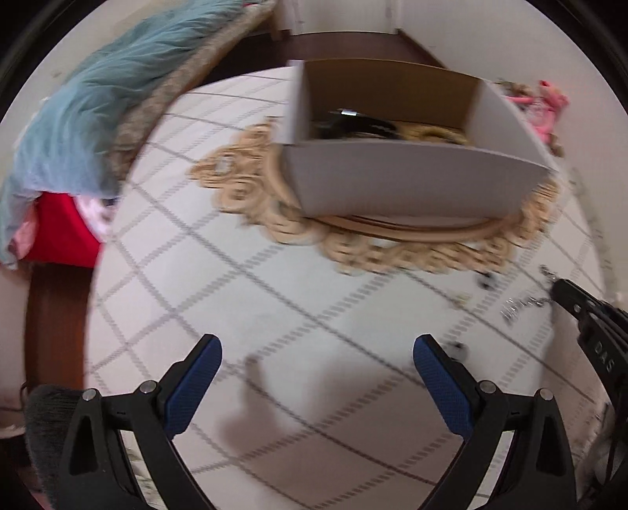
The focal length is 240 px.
Query: Using depth, how far is the spot at x=324, y=454 from the worktop at x=274, y=297?
Result: I get 4.3 inches.
Query: how much deeper in the frame is the spot at x=198, y=97 than the spot at x=187, y=249
Result: The spot at x=198, y=97 is 3.8 inches farther back.
Query: What's the distance from my viewpoint to the worktop at x=274, y=297?
Result: That's 6.1 inches.
Query: Distance of the spot at x=400, y=245 from the lens?
Result: Its depth is about 6.2 inches.
Query: Looking at this photo, what's the depth of the spot at x=391, y=464?
Result: It's 4.3 inches away.
Query: quick q: the spot at x=253, y=166 under 10 inches from the cam?
Result: Yep.
